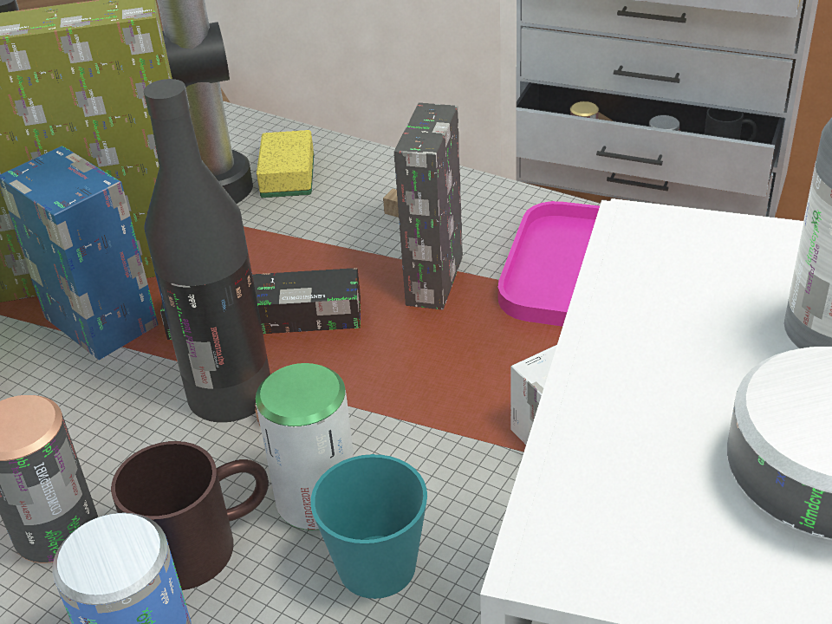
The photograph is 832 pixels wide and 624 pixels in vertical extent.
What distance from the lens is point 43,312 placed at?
109.2 cm

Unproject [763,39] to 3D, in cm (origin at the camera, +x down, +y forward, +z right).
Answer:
(-59.3, 244.7, 75.6)

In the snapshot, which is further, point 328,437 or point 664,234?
point 328,437

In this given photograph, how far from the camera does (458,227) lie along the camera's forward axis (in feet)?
3.62

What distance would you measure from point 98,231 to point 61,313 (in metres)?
0.12

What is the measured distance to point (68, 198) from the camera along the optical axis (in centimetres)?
96.1

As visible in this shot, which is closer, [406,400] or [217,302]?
[217,302]

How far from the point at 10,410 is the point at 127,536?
0.15m

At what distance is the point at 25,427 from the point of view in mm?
805

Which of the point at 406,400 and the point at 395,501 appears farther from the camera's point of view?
the point at 406,400

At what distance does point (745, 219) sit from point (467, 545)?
359mm

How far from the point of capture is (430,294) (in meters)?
1.07

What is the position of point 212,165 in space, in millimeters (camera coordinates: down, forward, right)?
(-158, 1213, -219)

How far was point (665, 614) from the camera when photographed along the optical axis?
0.42m

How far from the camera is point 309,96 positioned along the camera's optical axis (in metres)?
2.44

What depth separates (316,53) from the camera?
7.731ft

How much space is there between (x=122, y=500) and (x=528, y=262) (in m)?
0.48
